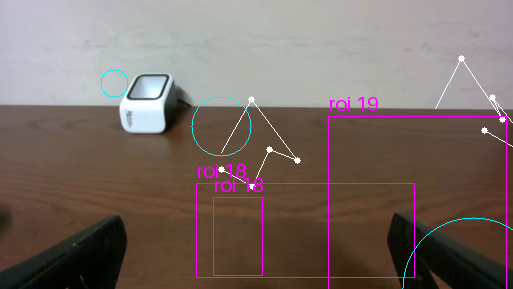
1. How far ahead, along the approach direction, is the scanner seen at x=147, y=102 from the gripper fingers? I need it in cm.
Roughly 38.7cm.
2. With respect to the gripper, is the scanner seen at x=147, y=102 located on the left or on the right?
Left.
